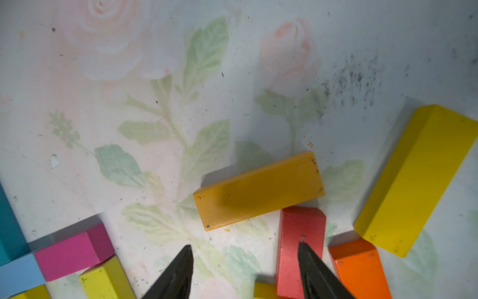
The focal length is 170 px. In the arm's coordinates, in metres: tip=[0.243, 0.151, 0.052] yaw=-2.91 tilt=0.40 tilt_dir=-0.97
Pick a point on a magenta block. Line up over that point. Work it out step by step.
Magenta block: at (87, 249)
Where the gripper would land: (253, 215)
Gap right in the image ≈ -0.138 m
Gap up in the image ≈ -0.031 m
Image right, in the arm's axes = (cos(yaw), sin(yaw)) = (cos(-2.91), sin(-2.91)) = (-0.973, -0.230)
Image up, in the arm's axes = (-sin(yaw), cos(yaw)) = (0.230, -0.973)
Move = gap right * image right + gap up * image up = -0.138 * (-0.973, -0.230) + (-0.031) * (0.230, -0.973) = (0.127, 0.062) m
New position = tip + move = (0.243, 0.151) + (0.127, 0.062) = (0.370, 0.213) m
Distance to move = sqrt(0.127^2 + 0.062^2) = 0.141 m
Lined up before moving (within 0.02 m)? 0.141 >= 0.02, so no
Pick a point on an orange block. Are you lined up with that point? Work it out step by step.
Orange block: at (357, 265)
Where the gripper would land: (253, 215)
Gap right in the image ≈ 0.074 m
Gap up in the image ≈ -0.024 m
Image right, in the arm's axes = (cos(yaw), sin(yaw)) = (cos(-2.91), sin(-2.91)) = (-0.973, -0.230)
Image up, in the arm's axes = (-sin(yaw), cos(yaw)) = (0.230, -0.973)
Move = gap right * image right + gap up * image up = 0.074 * (-0.973, -0.230) + (-0.024) * (0.230, -0.973) = (-0.078, 0.006) m
New position = tip + move = (0.243, 0.151) + (-0.078, 0.006) = (0.165, 0.157) m
Distance to move = sqrt((-0.078)^2 + 0.006^2) = 0.078 m
Lined up (within 0.02 m)? 0.078 >= 0.02, so no
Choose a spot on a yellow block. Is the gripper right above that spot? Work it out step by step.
Yellow block: at (282, 184)
Where the gripper would land: (253, 215)
Gap right in the image ≈ 0.021 m
Gap up in the image ≈ 0.028 m
Image right, in the arm's axes = (cos(yaw), sin(yaw)) = (cos(-2.91), sin(-2.91)) = (-0.973, -0.230)
Image up, in the arm's axes = (-sin(yaw), cos(yaw)) = (0.230, -0.973)
Move = gap right * image right + gap up * image up = 0.021 * (-0.973, -0.230) + 0.028 * (0.230, -0.973) = (-0.014, -0.032) m
New position = tip + move = (0.243, 0.151) + (-0.014, -0.032) = (0.229, 0.119) m
Distance to move = sqrt((-0.014)^2 + (-0.032)^2) = 0.035 m
Lined up (within 0.02 m)? 0.035 >= 0.02, so no
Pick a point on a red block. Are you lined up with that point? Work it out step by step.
Red block: at (302, 221)
Where the gripper would land: (253, 215)
Gap right in the image ≈ 0.036 m
Gap up in the image ≈ 0.004 m
Image right, in the arm's axes = (cos(yaw), sin(yaw)) = (cos(-2.91), sin(-2.91)) = (-0.973, -0.230)
Image up, in the arm's axes = (-sin(yaw), cos(yaw)) = (0.230, -0.973)
Move = gap right * image right + gap up * image up = 0.036 * (-0.973, -0.230) + 0.004 * (0.230, -0.973) = (-0.034, -0.012) m
New position = tip + move = (0.243, 0.151) + (-0.034, -0.012) = (0.209, 0.139) m
Distance to move = sqrt((-0.034)^2 + (-0.012)^2) = 0.036 m
Lined up (within 0.02 m)? 0.036 >= 0.02, so no
